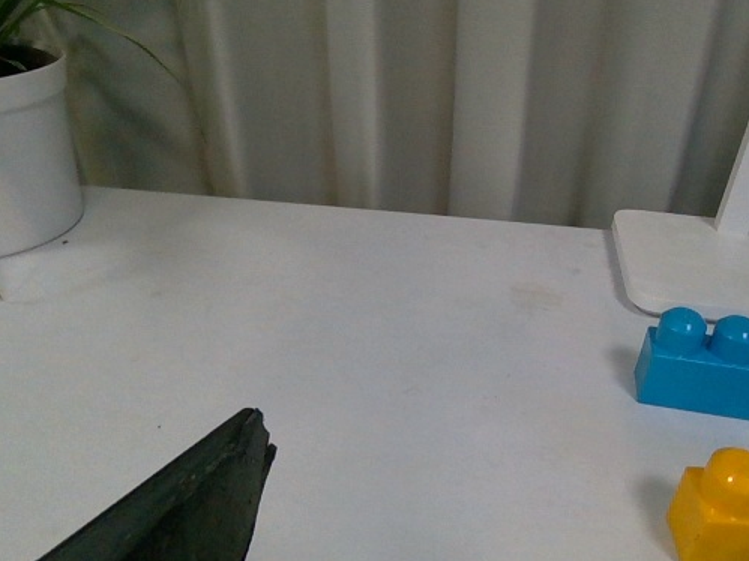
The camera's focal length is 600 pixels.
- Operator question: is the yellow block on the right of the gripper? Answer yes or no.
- Yes.
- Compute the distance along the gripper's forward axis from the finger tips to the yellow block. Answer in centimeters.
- 10.0 cm.
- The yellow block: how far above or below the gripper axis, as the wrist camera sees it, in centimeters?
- Down by 13.3 cm.
